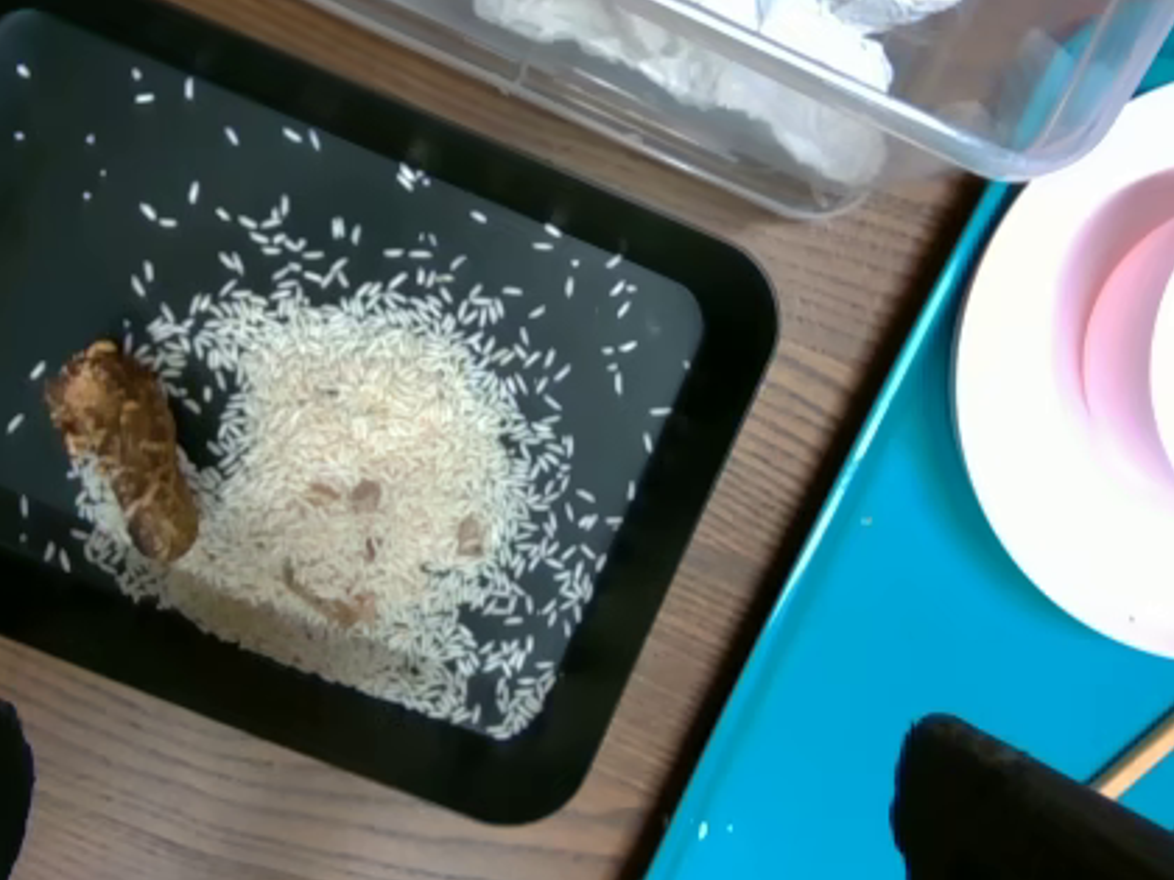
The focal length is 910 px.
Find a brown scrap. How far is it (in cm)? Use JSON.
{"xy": [107, 400], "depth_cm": 27.0}
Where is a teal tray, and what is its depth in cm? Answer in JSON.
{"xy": [915, 632], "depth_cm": 30.8}
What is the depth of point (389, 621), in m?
0.301
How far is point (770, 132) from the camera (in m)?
0.264
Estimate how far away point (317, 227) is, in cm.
28.9
